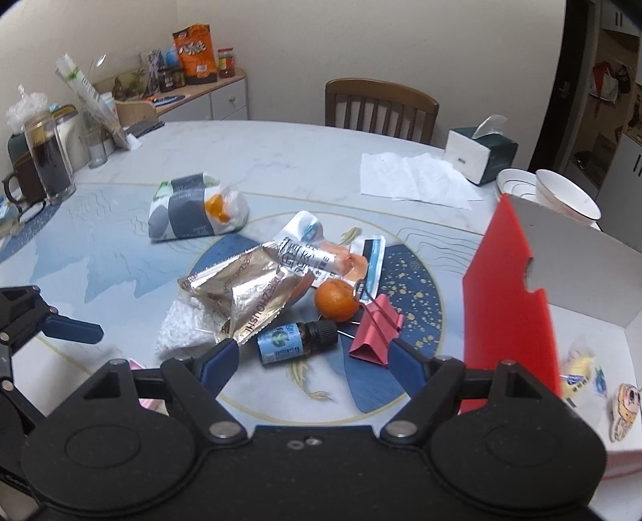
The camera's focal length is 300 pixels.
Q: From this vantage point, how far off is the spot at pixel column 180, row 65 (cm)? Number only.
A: 89.2
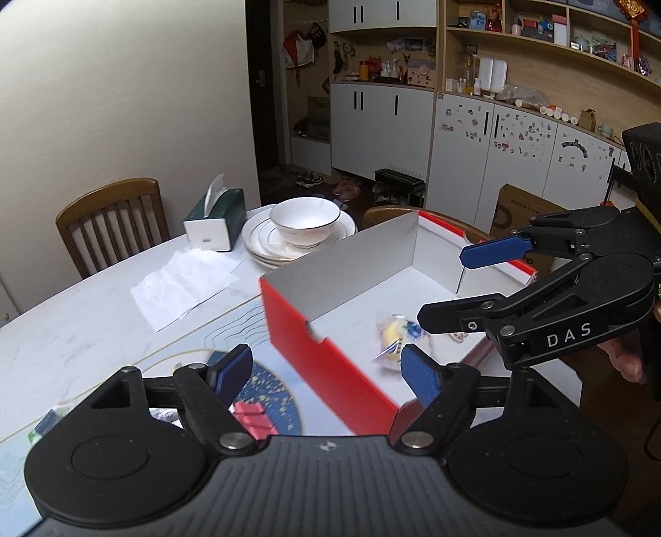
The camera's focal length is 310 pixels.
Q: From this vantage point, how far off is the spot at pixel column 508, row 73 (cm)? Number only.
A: 144.6
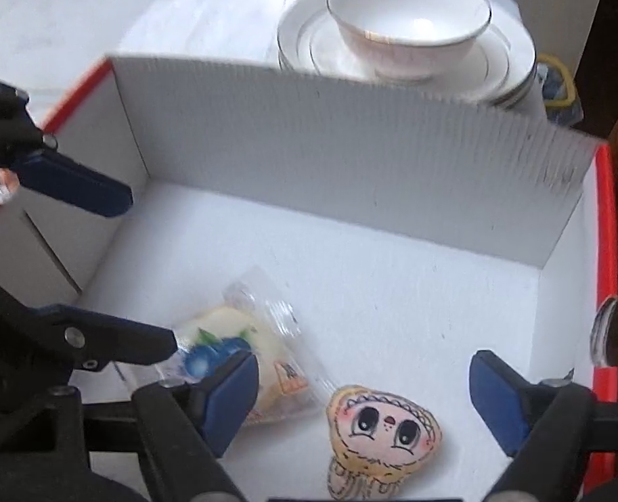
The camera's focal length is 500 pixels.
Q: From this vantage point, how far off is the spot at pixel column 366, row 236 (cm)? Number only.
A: 31.1
